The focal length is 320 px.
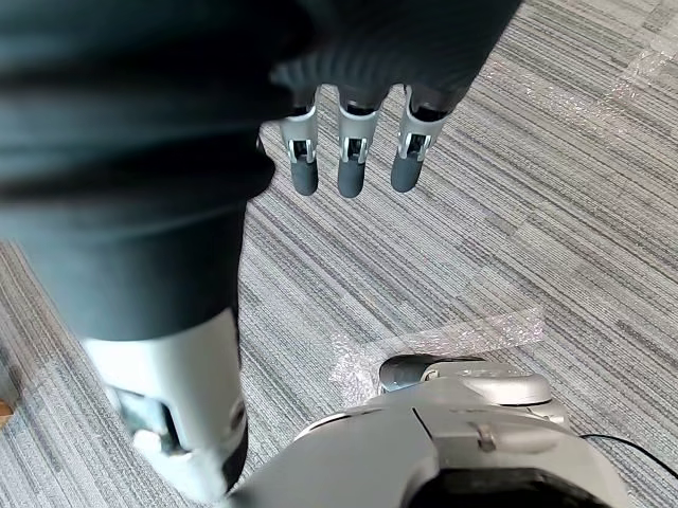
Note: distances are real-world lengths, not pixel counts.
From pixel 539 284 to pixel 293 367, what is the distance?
459 mm

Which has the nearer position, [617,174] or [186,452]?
[186,452]

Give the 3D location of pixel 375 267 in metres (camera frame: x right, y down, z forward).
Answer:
(0.088, 0.002, 0.610)

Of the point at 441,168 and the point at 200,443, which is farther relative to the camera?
the point at 441,168

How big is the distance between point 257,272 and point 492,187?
48.2cm

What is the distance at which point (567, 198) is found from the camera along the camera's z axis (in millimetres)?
553

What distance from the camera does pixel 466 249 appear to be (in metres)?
0.575

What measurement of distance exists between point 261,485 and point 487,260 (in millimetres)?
546

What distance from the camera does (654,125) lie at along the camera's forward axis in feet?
1.769

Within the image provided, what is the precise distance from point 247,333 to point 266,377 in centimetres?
9.3

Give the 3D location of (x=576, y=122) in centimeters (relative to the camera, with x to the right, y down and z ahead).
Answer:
(44.4, -25.8, 57.1)

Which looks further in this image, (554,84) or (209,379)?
(554,84)

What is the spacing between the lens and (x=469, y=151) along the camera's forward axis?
60.8cm

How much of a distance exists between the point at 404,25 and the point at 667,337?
2.256 ft

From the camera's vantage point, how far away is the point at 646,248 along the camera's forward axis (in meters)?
0.515

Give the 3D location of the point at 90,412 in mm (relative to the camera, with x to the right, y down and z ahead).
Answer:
(-516, 316, 689)

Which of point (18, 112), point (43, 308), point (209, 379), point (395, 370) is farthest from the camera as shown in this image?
point (43, 308)

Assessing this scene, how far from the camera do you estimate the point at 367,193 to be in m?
0.646

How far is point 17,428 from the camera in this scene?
2.366 feet

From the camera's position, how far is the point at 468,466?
0.447ft

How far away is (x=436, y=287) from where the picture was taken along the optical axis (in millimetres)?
574

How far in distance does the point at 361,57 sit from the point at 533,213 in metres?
0.612

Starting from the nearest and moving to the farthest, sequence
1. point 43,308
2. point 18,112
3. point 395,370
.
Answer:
point 18,112 → point 395,370 → point 43,308
